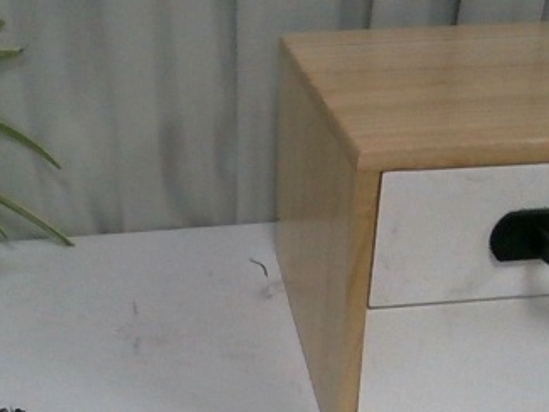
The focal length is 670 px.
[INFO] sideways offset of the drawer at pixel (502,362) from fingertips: 15.6 centimetres to the right
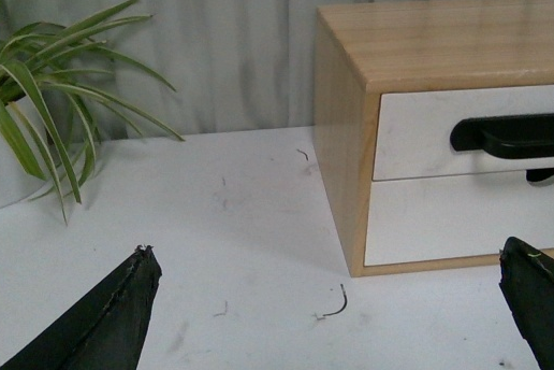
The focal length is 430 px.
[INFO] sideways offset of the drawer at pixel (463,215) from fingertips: 16.2 centimetres to the right
